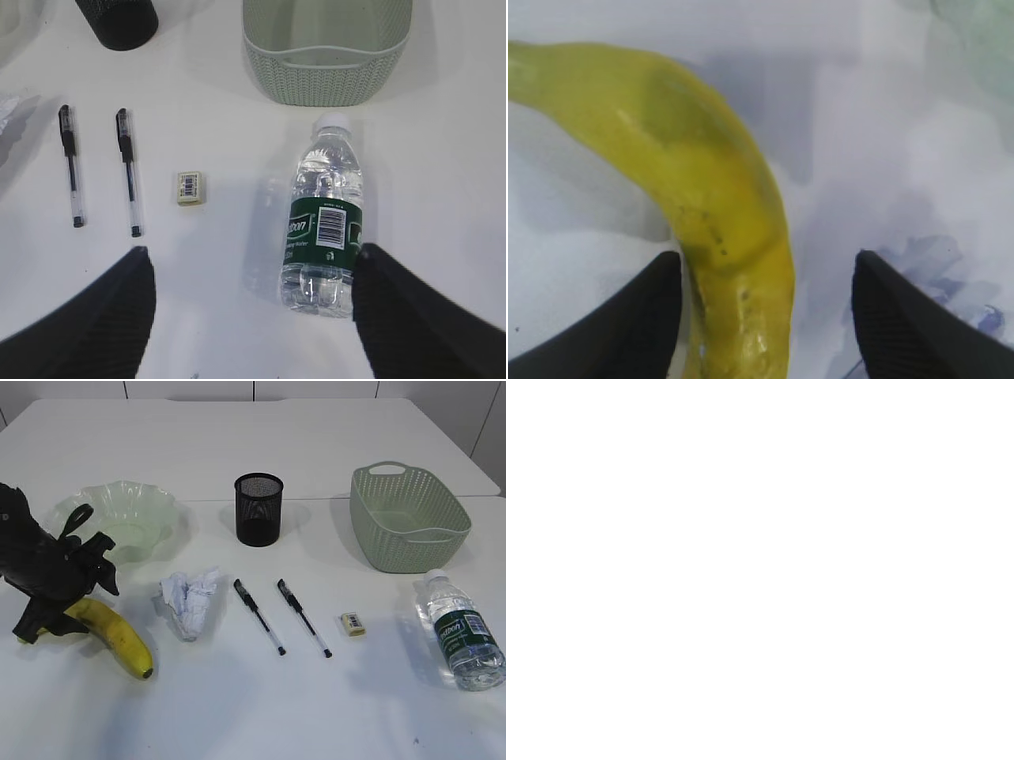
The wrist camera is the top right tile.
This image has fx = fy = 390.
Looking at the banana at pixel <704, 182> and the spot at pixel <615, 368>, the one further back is the banana at pixel <704, 182>.
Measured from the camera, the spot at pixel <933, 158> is 180 mm away.
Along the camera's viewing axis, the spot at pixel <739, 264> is 108 mm out.
